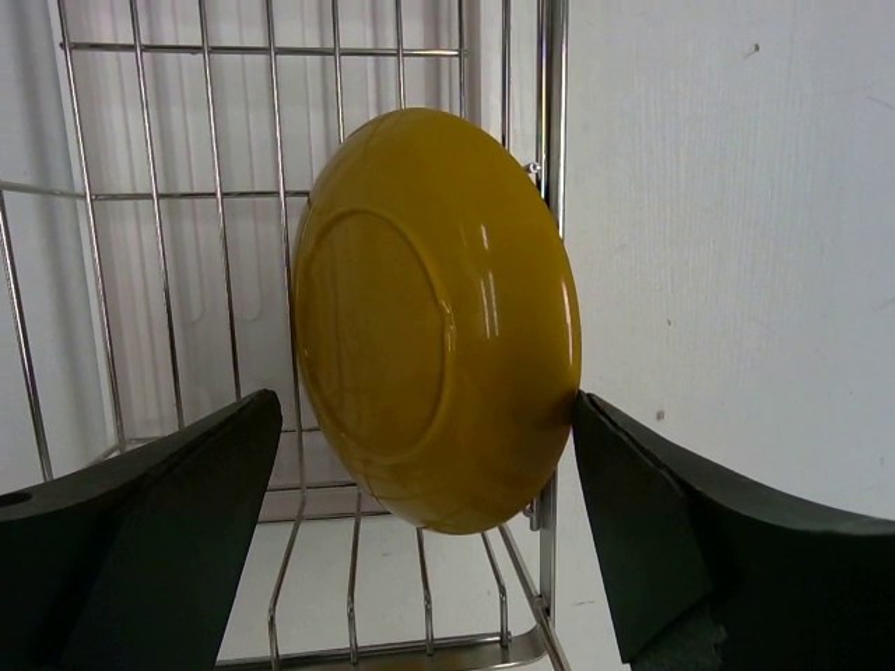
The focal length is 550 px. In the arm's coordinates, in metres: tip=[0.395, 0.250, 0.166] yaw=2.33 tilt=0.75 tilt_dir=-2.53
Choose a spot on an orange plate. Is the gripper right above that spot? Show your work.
Orange plate: pixel (437, 306)
Going straight down, the gripper lands at: (419, 390)
Gap right in the picture ≈ 0.004 m
Gap up in the picture ≈ 0.026 m
Picture right, in the arm's axes = (cos(yaw), sin(yaw)) = (cos(2.33), sin(2.33)) = (-0.688, 0.725)
Picture up, in the arm's axes = (-sin(yaw), cos(yaw)) = (-0.725, -0.688)
Move = gap right · picture right + gap up · picture up = 0.004 · (-0.688, 0.725) + 0.026 · (-0.725, -0.688) = (-0.022, -0.015) m
New position = tip + move = (0.395, 0.250) + (-0.022, -0.015) = (0.373, 0.235) m
Distance to move = √((-0.022)² + (-0.015)²) = 0.027 m
Lined up (within 0.02 m)? 0.027 ≥ 0.02, so no
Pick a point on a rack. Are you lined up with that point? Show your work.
Rack: pixel (305, 499)
Going straight down, the gripper lands at: (419, 390)
Gap right in the picture ≈ -0.050 m
Gap up in the picture ≈ -0.089 m
Picture right, in the arm's axes = (cos(yaw), sin(yaw)) = (cos(2.33), sin(2.33)) = (-0.688, 0.725)
Picture up, in the arm's axes = (-sin(yaw), cos(yaw)) = (-0.725, -0.688)
Move = gap right · picture right + gap up · picture up = -0.050 · (-0.688, 0.725) + (-0.089) · (-0.725, -0.688) = (0.099, 0.025) m
New position = tip + move = (0.395, 0.250) + (0.099, 0.025) = (0.494, 0.275) m
Distance to move = √(0.099² + 0.025²) = 0.102 m
Lined up (within 0.02 m)? 0.102 ≥ 0.02, so no
